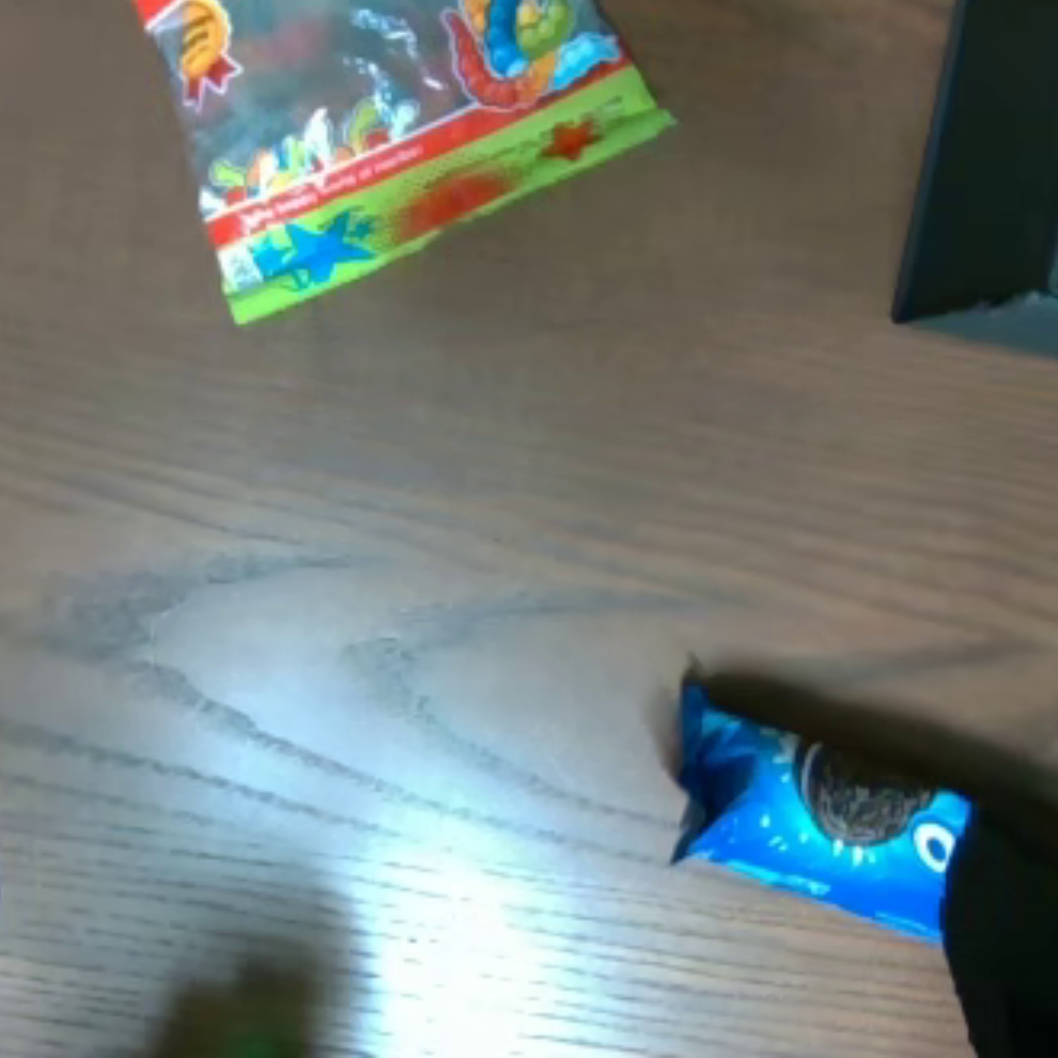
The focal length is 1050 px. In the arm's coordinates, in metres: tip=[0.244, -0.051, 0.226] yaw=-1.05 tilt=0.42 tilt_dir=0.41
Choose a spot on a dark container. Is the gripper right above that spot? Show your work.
Dark container: pixel (998, 286)
Going straight down, the gripper lands at: (421, 559)
Error right in the image: about 0.147 m
Error up in the image: about 0.078 m
Image right, in the arm's axes = (cos(yaw), sin(yaw)) = (cos(-1.05), sin(-1.05)) = (0.498, -0.867)
Image up, in the arm's axes = (-sin(yaw), cos(yaw)) = (0.867, 0.498)
Move = error right * image right + error up * image up = 0.147 * (0.498, -0.867) + 0.078 * (0.867, 0.498) = (0.141, -0.089) m
Goal = tip + move = (0.244, -0.051) + (0.141, -0.089) = (0.385, -0.140) m
Length of the move = sqrt(0.141^2 + (-0.089)^2) = 0.167 m
Lined up (within 0.02 m)? 0.167 >= 0.02, so no
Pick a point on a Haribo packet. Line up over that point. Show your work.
Haribo packet: pixel (399, 65)
Going straight down, the gripper lands at: (421, 559)
Error right in the image: about -0.007 m
Error up in the image: about 0.143 m
Image right, in the arm's axes = (cos(yaw), sin(yaw)) = (cos(-1.05), sin(-1.05)) = (0.498, -0.867)
Image up, in the arm's axes = (-sin(yaw), cos(yaw)) = (0.867, 0.498)
Move = error right * image right + error up * image up = -0.007 * (0.498, -0.867) + 0.143 * (0.867, 0.498) = (0.120, 0.077) m
Goal = tip + move = (0.244, -0.051) + (0.120, 0.077) = (0.364, 0.026) m
Length of the move = sqrt(0.120^2 + 0.077^2) = 0.143 m
Lined up to begin with (within 0.02 m)? 0.143 >= 0.02, so no
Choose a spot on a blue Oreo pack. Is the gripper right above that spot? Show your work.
Blue Oreo pack: pixel (806, 815)
Going straight down, the gripper lands at: (421, 559)
Error right in the image: about 0.110 m
Error up in the image: about -0.069 m
Image right, in the arm's axes = (cos(yaw), sin(yaw)) = (cos(-1.05), sin(-1.05)) = (0.498, -0.867)
Image up, in the arm's axes = (-sin(yaw), cos(yaw)) = (0.867, 0.498)
Move = error right * image right + error up * image up = 0.110 * (0.498, -0.867) + (-0.069) * (0.867, 0.498) = (-0.005, -0.130) m
Goal = tip + move = (0.244, -0.051) + (-0.005, -0.130) = (0.239, -0.181) m
Length of the move = sqrt((-0.005)^2 + (-0.130)^2) = 0.130 m
Lined up (within 0.02 m)? 0.130 >= 0.02, so no
